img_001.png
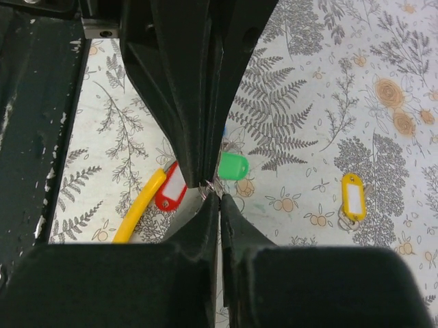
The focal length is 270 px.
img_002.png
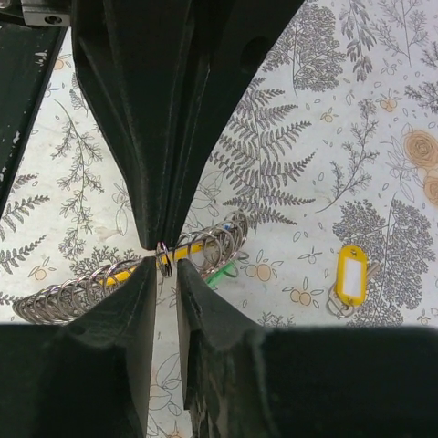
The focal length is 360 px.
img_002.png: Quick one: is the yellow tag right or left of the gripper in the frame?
right
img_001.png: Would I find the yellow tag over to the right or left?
right
